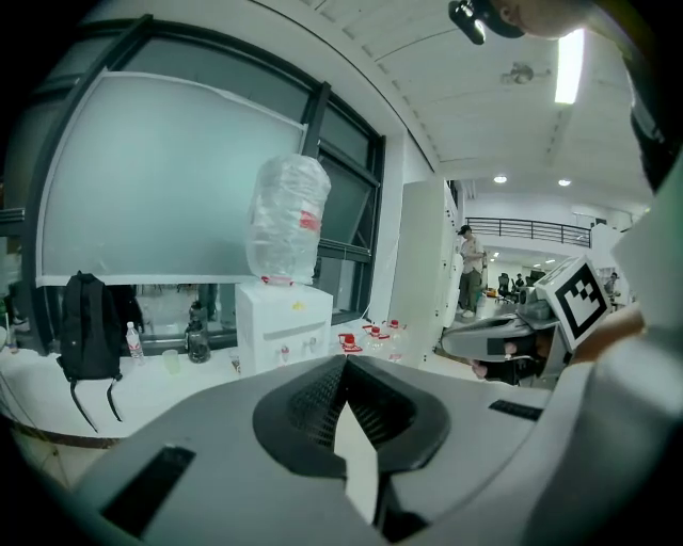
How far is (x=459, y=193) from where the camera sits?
5.779m

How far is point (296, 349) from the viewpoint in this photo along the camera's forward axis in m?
0.556

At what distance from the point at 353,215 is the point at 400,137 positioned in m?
1.158

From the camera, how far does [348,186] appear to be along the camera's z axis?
1501 millimetres

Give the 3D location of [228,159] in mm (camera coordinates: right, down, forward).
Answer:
(-699, -699, 739)

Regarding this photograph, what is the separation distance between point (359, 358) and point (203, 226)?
107.8cm

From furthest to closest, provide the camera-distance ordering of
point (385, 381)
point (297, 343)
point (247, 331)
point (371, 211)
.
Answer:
1. point (371, 211)
2. point (297, 343)
3. point (247, 331)
4. point (385, 381)

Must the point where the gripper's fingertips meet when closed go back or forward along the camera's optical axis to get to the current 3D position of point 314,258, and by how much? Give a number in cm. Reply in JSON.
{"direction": "forward", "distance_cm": 47.5}

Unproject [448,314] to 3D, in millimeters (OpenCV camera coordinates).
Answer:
(1442, 558, 1949)

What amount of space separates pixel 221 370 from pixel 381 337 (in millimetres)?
999

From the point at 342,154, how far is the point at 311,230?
1.132 metres

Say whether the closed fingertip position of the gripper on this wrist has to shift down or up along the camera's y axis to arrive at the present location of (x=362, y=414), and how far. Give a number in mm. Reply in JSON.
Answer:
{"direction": "down", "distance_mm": 35}

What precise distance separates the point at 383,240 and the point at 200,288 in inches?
64.74

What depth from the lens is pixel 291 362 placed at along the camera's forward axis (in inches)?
21.39

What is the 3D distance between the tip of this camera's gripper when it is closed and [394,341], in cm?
133.2

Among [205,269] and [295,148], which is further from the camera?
[295,148]

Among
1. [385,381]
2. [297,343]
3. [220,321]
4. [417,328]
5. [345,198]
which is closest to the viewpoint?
[385,381]

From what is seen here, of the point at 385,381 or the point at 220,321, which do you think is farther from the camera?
the point at 220,321

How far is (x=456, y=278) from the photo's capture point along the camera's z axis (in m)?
1.937

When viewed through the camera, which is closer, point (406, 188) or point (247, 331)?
point (247, 331)

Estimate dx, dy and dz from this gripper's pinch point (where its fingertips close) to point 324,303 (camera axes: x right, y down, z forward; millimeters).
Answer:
(-76, 58, 478)

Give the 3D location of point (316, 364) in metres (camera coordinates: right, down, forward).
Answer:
(-0.017, 0.058, 0.095)

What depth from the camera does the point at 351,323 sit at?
1.580 m

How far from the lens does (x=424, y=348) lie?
4.246ft

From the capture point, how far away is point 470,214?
6.145m

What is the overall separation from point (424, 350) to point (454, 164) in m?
2.902

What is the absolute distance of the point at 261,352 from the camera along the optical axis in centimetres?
43.1
